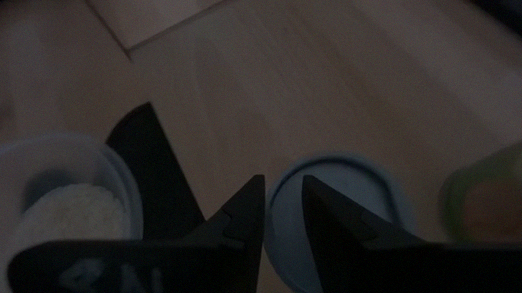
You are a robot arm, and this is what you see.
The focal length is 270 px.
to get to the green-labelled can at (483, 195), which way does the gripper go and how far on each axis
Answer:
Right 98mm; down 12mm; forward 15mm
